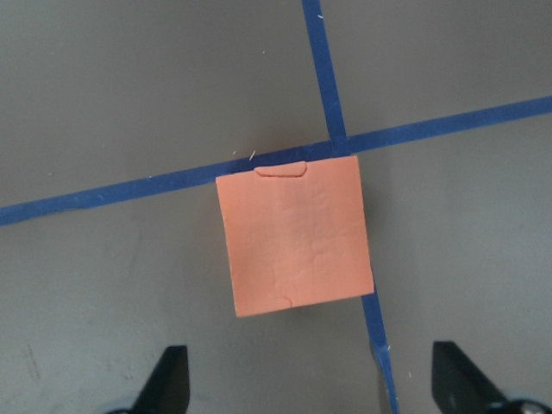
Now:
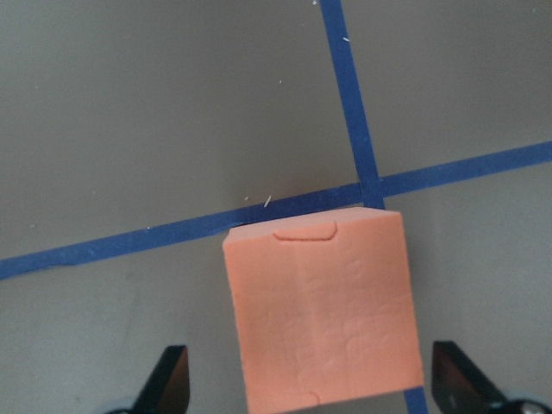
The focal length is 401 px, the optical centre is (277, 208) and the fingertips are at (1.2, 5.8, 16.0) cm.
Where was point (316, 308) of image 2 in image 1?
[290, 230]
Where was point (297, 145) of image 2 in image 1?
[277, 108]
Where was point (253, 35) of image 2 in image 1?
[241, 13]
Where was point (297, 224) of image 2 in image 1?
[276, 167]
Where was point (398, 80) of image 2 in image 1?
[364, 52]
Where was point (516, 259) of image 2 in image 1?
[461, 207]
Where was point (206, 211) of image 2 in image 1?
[200, 163]
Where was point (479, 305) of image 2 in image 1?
[429, 245]
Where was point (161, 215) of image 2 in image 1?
[161, 166]
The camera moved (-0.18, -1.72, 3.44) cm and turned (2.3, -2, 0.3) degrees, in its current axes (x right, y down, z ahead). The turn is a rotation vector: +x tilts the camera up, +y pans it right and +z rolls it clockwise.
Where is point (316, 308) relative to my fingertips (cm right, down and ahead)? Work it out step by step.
Same point in image 1: (290, 230)
Lens distortion: small
Without the rotation = (290, 230) rotated by (-2.3, 2, -0.3) degrees = (304, 246)
Parallax in y = 246 − 308 = -62 px
Pixels from centre = 246 − 208 = 38 px
Depth = (focal length × move down − pixels from centre × move ahead) / parallax = (401 × (-1.72) − 38 × 3.44) / (-62) = (-689.72 − 130.72) / (-62) = -820.44 / (-62) = 13.2 cm
Right of the camera = (x − centre x) × depth / focal length = (316 − 277) × 13.2 / 401 = 1.3 cm
Down from the camera = (y − centre y) × depth / focal length = (308 − 208) × 13.2 / 401 = 3.3 cm
From the fingertips = (right, down, depth) − fingertips = (1.3, 3.3, 13.2) − (1.2, 5.8, 16.0) = (0.1, -2.5, -2.8) cm
Between the fingers? no
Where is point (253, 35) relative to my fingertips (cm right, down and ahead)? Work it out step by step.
Same point in image 1: (241, 13)
Lens distortion: small
Without the rotation = (241, 13) rotated by (-2.3, 2, -0.3) degrees = (255, 33)
Parallax in x = 255 − 253 = 2 px, too small to triangulate
Estimated depth ≈ 18.7 cm
Right of the camera = (x − centre x) × depth / focal length = (253 − 277) × 18.7 / 401 = -1.1 cm
Down from the camera = (y − centre y) × depth / focal length = (35 − 208) × 18.7 / 401 = -8.1 cm
From the fingertips = (right, down, depth) − fingertips = (-1.1, -8.1, 18.7) − (1.2, 5.8, 16.0) = (-2.3, -13.9, 2.7) cm
Between the fingers? no
